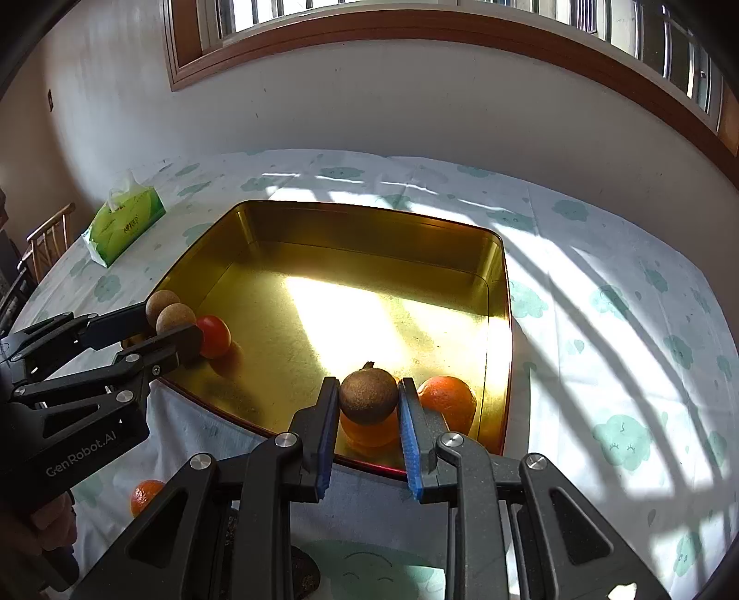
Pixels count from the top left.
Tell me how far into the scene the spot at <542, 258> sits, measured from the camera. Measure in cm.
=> 24.9 cm
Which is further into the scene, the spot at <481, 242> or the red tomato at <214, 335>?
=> The spot at <481, 242>
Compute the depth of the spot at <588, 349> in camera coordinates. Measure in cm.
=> 18.0 cm
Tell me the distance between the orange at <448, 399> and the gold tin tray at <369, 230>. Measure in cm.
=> 15.6 cm
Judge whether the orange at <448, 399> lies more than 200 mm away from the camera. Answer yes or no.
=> No
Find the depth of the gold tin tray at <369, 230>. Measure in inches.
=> 9.1 in
